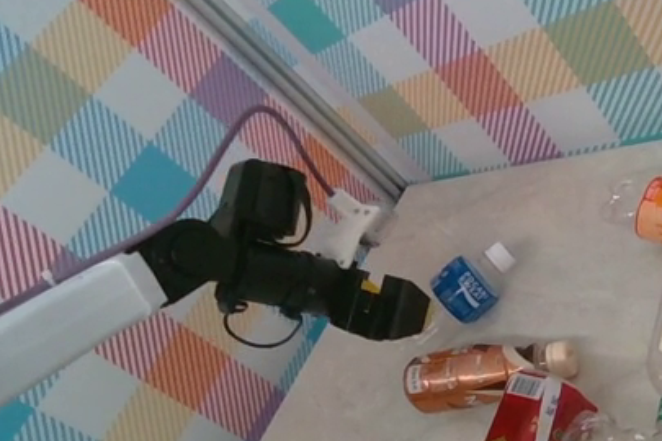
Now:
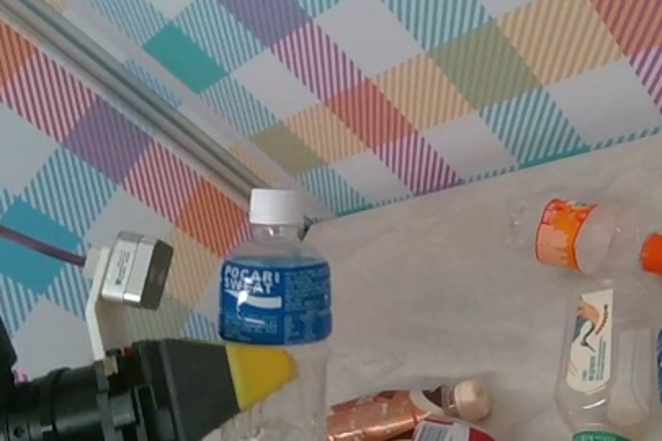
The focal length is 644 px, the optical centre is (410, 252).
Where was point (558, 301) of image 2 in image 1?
[653, 274]
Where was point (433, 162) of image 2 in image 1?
[535, 134]
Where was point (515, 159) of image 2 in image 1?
[617, 136]
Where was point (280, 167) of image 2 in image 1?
[383, 129]
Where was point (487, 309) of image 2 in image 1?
[581, 278]
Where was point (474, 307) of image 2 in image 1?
[568, 275]
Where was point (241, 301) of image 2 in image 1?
moved
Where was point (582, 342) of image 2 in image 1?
out of view
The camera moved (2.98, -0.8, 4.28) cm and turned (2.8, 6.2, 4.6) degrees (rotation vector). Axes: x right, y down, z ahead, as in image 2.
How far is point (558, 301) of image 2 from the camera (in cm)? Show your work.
Same point in image 1: (653, 274)
Lens distortion: small
Corrected for the turn = (653, 274) rotated by (-2.8, -6.2, -4.6) degrees = (579, 288)
Parallax in x = 579 - 558 = 21 px
Pixels from centre = 579 - 410 = 169 px
Depth = (focal length × move right - pixels from centre × move ahead) / parallax = (644 × 2.98 - 169 × 4.28) / 21 = (1919.12 - 723.32) / 21 = 1195.8 / 21 = 56.9 cm
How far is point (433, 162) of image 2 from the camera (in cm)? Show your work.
Same point in image 1: (535, 134)
Lens distortion: small
Corrected for the turn = (535, 134) rotated by (-2.8, -6.2, -4.6) degrees = (455, 161)
Parallax in x = 455 - 433 = 22 px
Pixels from centre = 455 - 410 = 45 px
Depth = (focal length × move right - pixels from centre × move ahead) / parallax = (644 × 2.98 - 45 × 4.28) / 22 = (1919.12 - 192.6) / 22 = 1726.52 / 22 = 78.5 cm
